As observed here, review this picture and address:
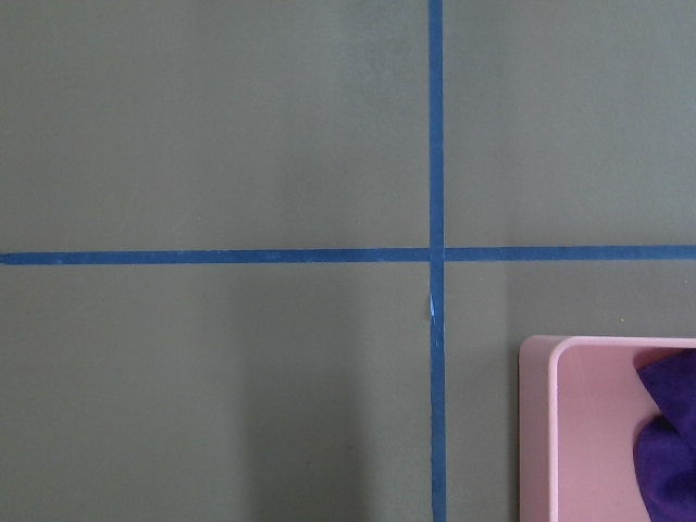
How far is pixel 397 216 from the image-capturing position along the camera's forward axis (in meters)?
0.37

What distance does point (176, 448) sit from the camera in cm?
37.7

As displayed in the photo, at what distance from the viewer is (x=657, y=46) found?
359mm

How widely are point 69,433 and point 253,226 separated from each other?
0.699ft

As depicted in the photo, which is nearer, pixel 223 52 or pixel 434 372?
pixel 434 372

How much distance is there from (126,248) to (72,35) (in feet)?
0.58

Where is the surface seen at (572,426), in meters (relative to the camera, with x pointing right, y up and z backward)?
(0.155, -0.117, -0.349)

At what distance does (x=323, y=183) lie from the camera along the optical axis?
1.234 ft

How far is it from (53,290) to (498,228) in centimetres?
34.2

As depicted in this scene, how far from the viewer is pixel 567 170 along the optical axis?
1.184 feet

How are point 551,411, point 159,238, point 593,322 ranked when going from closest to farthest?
point 551,411 < point 593,322 < point 159,238

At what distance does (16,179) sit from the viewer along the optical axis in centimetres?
39.8

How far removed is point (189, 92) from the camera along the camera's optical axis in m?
0.39

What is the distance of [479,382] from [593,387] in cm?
7.8

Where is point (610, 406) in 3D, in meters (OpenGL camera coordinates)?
(0.181, -0.102, -0.348)

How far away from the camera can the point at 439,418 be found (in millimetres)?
361

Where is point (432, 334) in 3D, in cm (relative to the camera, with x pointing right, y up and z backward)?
(6.0, -5.4, -36.4)

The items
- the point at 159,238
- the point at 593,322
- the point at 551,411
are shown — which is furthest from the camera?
the point at 159,238

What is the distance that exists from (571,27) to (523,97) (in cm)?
6.1

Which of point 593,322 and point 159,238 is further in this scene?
point 159,238

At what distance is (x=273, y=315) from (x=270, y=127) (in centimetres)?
14.2

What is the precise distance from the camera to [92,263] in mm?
389
